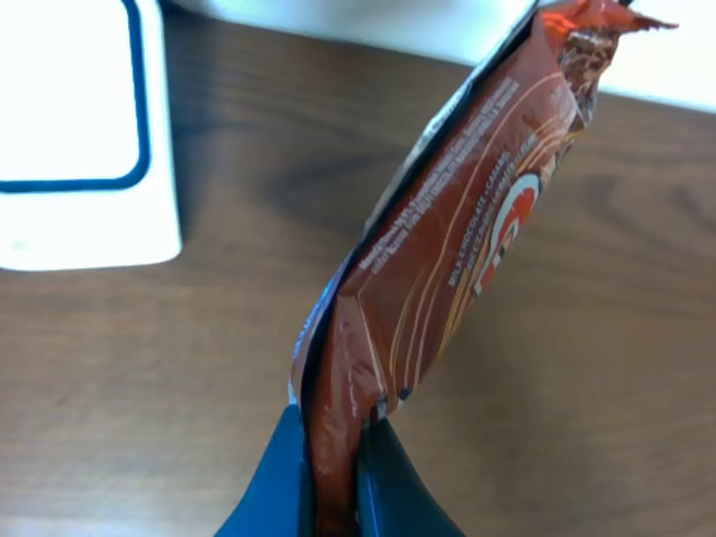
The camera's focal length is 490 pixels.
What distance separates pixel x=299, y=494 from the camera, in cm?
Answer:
6.3 centimetres
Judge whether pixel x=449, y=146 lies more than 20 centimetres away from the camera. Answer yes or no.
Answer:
no
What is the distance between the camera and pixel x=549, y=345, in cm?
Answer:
33.0 centimetres
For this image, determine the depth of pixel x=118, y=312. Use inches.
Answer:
9.8 inches
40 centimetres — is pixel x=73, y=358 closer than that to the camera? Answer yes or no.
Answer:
yes
